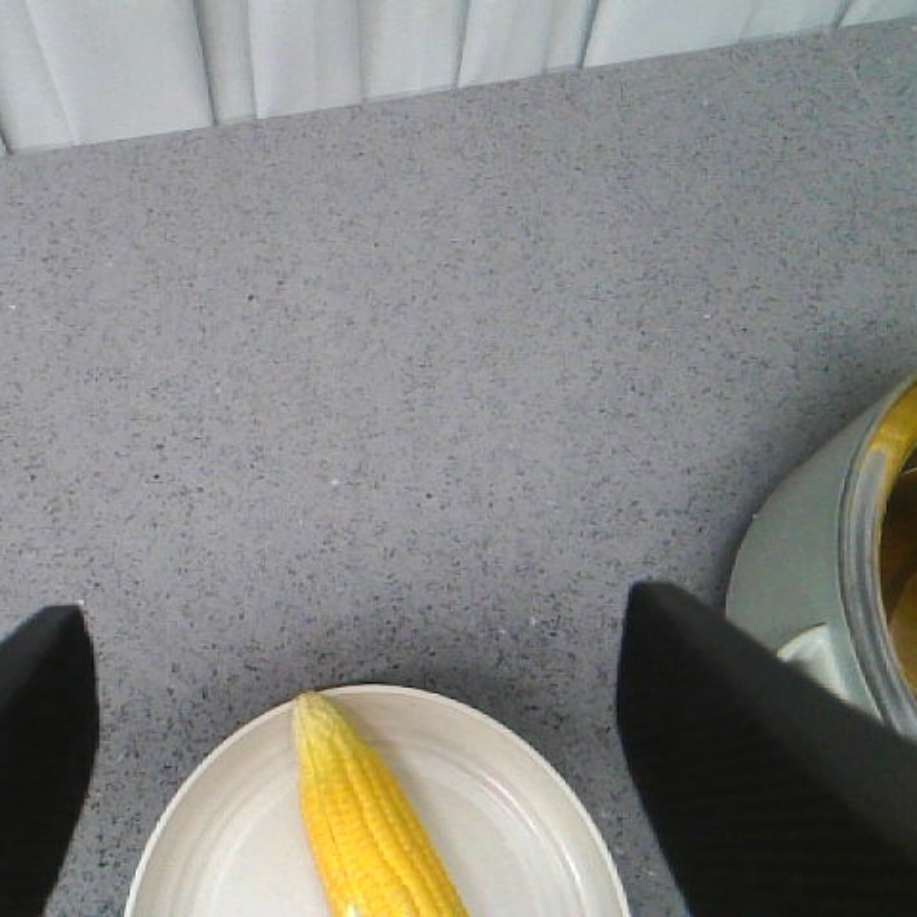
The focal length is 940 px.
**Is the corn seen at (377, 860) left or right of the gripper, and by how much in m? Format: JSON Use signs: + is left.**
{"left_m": -0.012}

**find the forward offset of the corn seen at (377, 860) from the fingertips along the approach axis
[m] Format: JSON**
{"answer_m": 0.171}

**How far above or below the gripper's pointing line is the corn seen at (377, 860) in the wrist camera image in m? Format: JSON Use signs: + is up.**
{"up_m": -0.216}

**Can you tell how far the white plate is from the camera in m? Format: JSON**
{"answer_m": 0.396}

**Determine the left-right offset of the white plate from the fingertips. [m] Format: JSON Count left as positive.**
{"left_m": -0.074}

